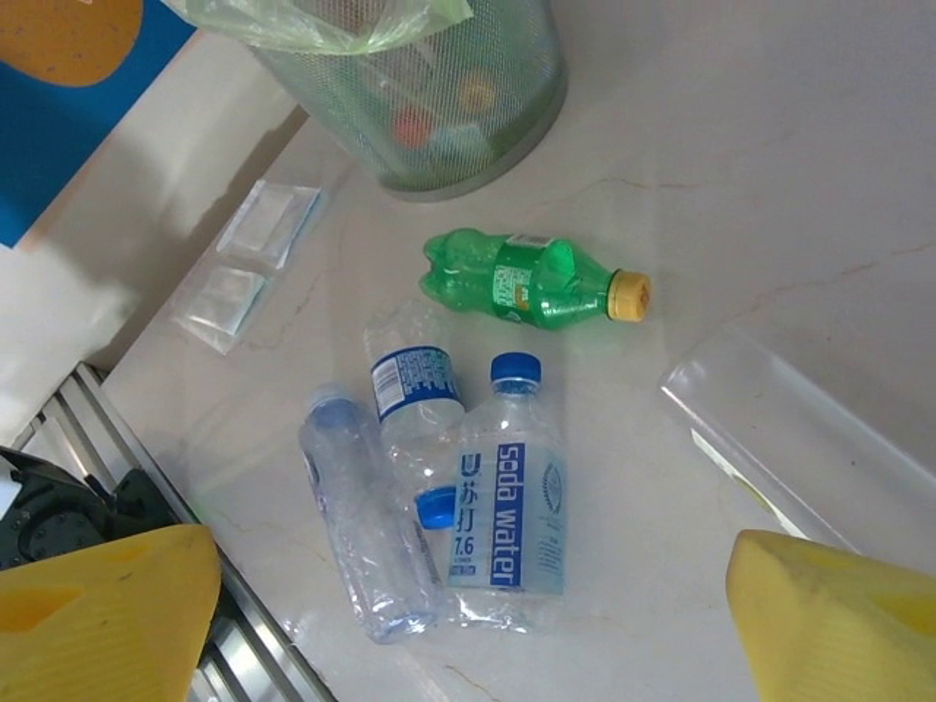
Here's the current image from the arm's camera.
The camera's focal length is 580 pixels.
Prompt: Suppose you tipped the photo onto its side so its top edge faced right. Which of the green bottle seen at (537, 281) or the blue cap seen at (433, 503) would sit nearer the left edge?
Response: The blue cap.

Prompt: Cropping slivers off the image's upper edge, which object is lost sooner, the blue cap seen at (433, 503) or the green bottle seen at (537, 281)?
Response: The green bottle.

